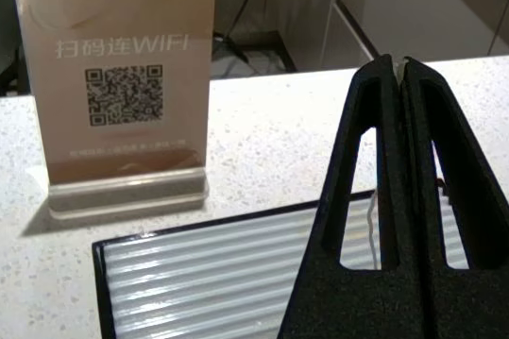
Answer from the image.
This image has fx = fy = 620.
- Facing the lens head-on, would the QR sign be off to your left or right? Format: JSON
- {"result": "right"}
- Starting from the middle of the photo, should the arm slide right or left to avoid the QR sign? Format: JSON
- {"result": "right"}
